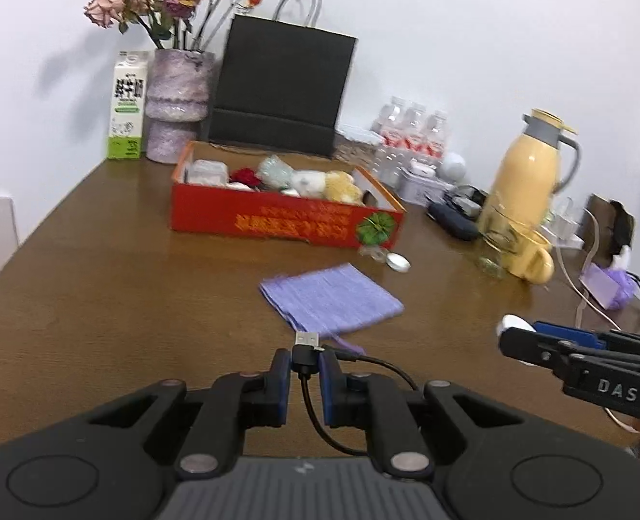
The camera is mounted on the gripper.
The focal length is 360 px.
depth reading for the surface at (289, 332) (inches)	13
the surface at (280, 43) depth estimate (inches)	24
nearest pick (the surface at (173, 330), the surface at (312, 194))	surface at (173, 330)
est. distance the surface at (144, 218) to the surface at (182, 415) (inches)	18
